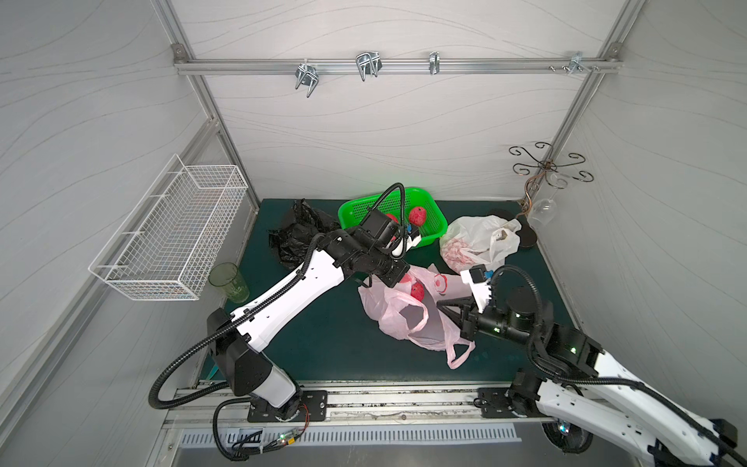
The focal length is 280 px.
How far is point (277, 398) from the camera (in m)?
0.602
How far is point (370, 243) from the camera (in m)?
0.554
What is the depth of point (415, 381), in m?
0.804
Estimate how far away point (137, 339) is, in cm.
65.4
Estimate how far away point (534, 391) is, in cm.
64.3
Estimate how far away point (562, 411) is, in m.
0.597
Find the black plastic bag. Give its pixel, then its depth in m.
(303, 227), 0.976 m
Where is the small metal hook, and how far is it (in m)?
(434, 66), 0.803 m
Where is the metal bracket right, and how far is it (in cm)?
(576, 61), 78.3 cm
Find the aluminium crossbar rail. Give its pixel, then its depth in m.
(182, 66), 0.790 m
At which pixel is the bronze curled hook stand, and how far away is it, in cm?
(556, 177), 83.1 cm
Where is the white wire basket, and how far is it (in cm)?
(168, 243), 70.4 cm
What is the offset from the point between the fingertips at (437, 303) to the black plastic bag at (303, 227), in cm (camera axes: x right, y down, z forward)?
-39.9, -17.9, 31.7
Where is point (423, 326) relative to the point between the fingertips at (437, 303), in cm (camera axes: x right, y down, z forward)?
-4.0, 3.5, -5.2
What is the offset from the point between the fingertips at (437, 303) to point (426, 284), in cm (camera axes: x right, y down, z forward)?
-1.4, -2.8, 8.2
